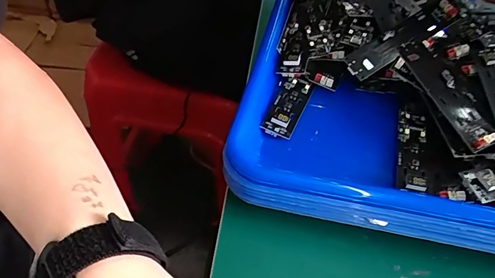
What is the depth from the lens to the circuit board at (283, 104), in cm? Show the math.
Edge pixels: (299, 78), (274, 136)
Physical size across the line of sight ~ 4.9 cm
Apparent size = sqrt((299 - 274)**2 + (136 - 78)**2) = 63 px
Focal length ~ 410 px
Depth = focal length * physical size / apparent size = 410 * 4.9 / 63 = 31.9 cm
